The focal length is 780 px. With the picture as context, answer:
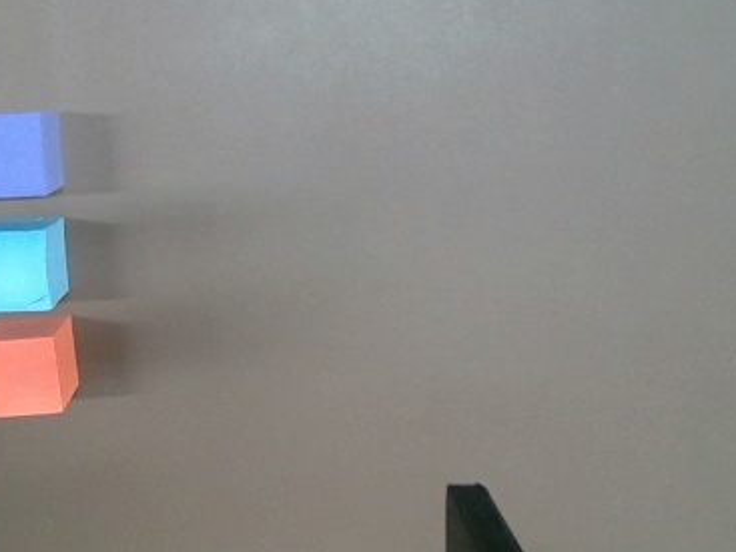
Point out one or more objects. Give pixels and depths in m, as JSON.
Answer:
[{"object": "purple block", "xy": [3, 155], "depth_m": 0.524}, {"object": "orange block", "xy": [23, 366], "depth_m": 0.563}, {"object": "blue block", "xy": [15, 265], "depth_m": 0.541}]

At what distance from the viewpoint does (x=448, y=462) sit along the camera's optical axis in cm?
70.0

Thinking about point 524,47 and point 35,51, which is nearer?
point 35,51

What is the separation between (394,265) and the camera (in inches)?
25.60

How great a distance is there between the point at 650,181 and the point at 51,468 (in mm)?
558

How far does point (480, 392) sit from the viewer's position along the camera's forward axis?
0.688 m

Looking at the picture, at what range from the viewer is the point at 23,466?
2.113 ft

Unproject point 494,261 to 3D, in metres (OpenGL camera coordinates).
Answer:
(0.103, 0.013, -0.662)

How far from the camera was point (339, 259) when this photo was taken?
64.2cm

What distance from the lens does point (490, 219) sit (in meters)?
0.653

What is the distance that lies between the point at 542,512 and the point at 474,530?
62.5 centimetres

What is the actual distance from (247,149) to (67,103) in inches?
5.78

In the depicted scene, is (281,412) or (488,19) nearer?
(488,19)

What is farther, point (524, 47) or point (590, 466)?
point (590, 466)

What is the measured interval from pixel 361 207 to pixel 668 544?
418mm

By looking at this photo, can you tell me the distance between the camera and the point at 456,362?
678 mm

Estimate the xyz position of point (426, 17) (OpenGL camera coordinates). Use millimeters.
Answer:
(45, 203, -605)

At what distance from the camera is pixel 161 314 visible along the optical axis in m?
0.631
